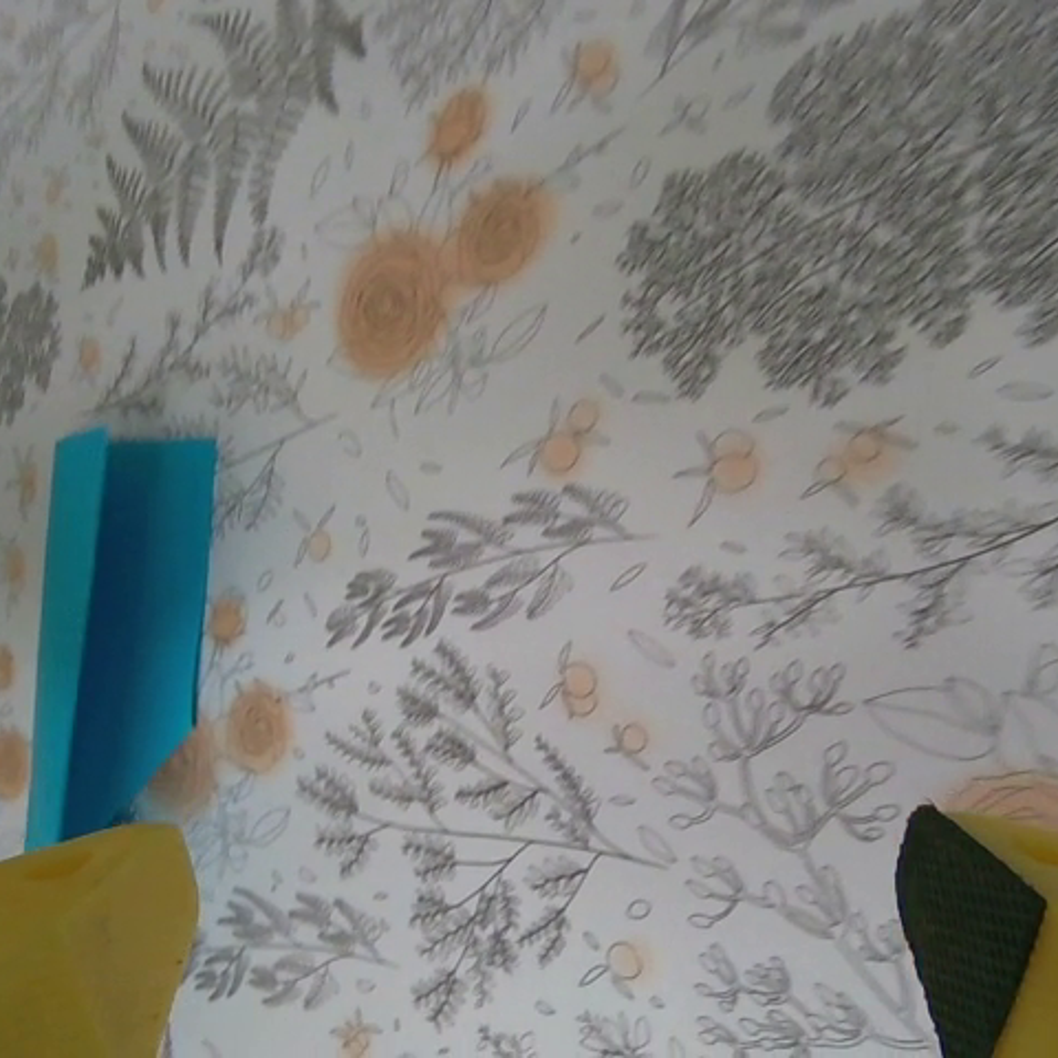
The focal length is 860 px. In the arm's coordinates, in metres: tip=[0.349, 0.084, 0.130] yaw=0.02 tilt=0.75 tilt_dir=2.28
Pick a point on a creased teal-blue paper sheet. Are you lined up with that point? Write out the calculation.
Creased teal-blue paper sheet: pixel (131, 501)
Spot straight below the gripper: (814, 736)
Gap right in the picture ≈ -0.239 m
Gap up in the picture ≈ 0.074 m
Picture right, in the arm's axes = (cos(yaw), sin(yaw)) = (cos(0.02), sin(0.02)) = (1.000, 0.020)
Picture up, in the arm's axes = (-sin(yaw), cos(yaw)) = (-0.020, 1.000)
Move = gap right × picture right + gap up × picture up = -0.239 × (1.000, 0.020) + 0.074 × (-0.020, 1.000) = (-0.240, 0.069) m
Goal = tip + move = (0.349, 0.084) + (-0.240, 0.069) = (0.109, 0.153) m
Length of the move = √((-0.240)² + 0.069²) = 0.250 m
Lined up (within 0.02 m)? 0.250 ≥ 0.02, so no
